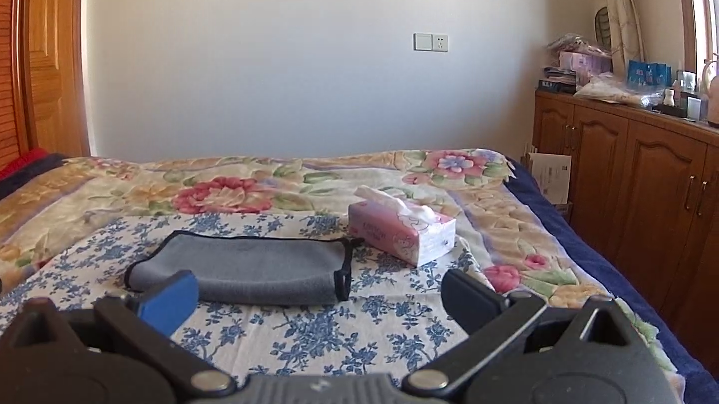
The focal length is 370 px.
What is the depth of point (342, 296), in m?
0.412
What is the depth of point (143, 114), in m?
1.875
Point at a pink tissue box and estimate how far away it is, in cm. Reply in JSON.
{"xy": [401, 233], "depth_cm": 51.5}
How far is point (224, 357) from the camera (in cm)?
33.4
